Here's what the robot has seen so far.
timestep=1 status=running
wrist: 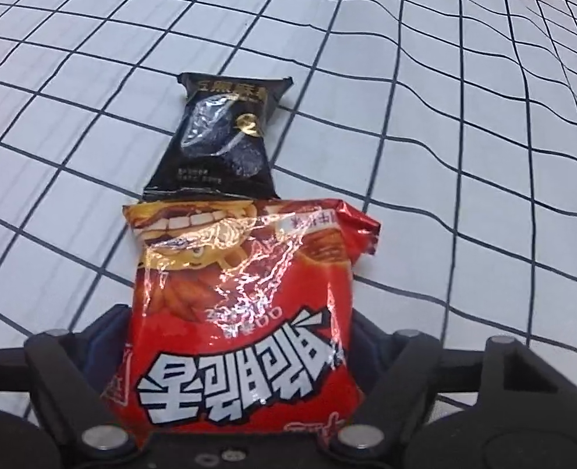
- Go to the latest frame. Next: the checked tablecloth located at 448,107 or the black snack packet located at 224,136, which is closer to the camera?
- the black snack packet
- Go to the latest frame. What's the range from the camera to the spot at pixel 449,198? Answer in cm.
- approx. 20.1cm
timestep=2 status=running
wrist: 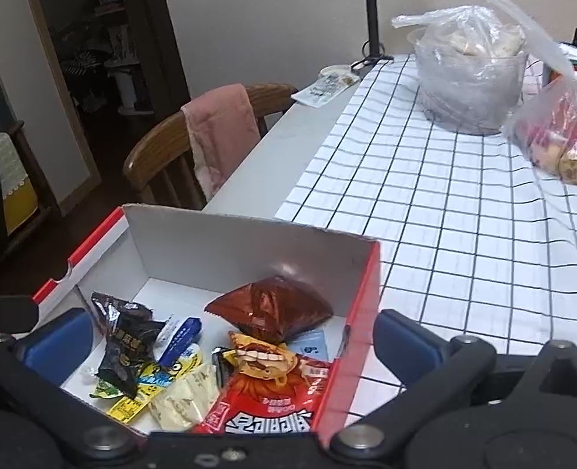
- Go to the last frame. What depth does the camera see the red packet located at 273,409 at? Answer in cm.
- approx. 30.1cm
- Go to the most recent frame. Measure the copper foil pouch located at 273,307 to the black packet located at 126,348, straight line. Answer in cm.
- approx. 13.9cm
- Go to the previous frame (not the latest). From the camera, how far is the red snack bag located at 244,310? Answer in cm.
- approx. 12.0cm
